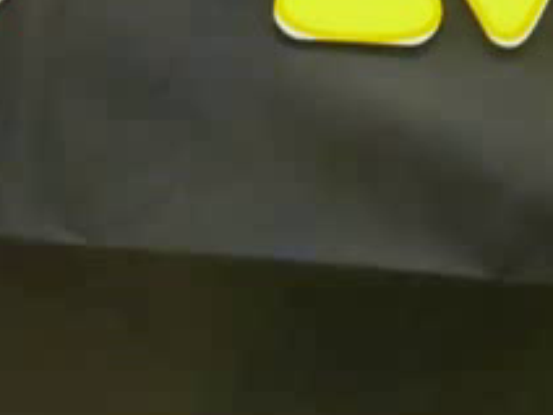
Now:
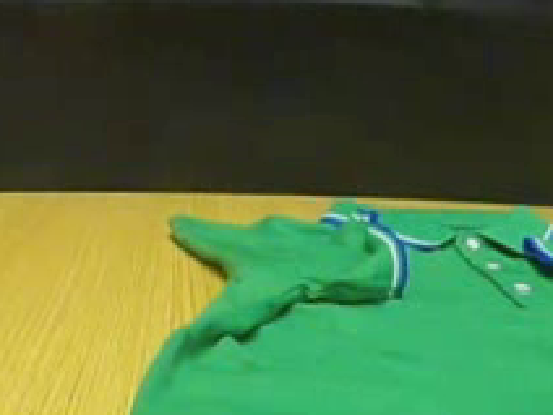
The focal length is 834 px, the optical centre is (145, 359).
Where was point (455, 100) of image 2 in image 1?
[519, 391]
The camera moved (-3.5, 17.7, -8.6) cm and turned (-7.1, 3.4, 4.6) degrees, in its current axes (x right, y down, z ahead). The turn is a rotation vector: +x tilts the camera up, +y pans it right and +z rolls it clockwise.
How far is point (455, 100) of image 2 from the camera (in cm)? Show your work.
Same point in image 1: (519, 391)
Lens distortion: too large to triangulate
Estimated depth ≈ 61.2 cm
